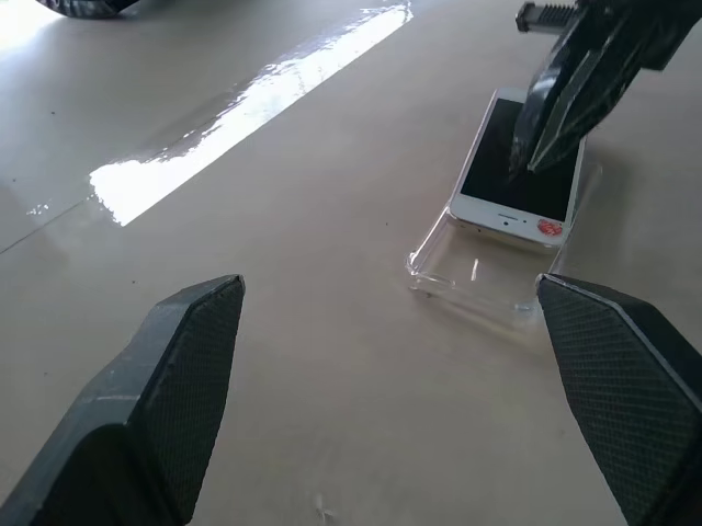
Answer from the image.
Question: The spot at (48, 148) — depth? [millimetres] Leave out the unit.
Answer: 260

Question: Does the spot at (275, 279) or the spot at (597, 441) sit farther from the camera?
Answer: spot at (275, 279)

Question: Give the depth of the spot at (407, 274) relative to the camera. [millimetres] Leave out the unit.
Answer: 188

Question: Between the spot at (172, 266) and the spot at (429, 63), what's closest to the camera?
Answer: spot at (172, 266)

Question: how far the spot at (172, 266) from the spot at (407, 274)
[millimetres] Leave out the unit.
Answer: 105

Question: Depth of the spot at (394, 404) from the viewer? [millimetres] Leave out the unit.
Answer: 149

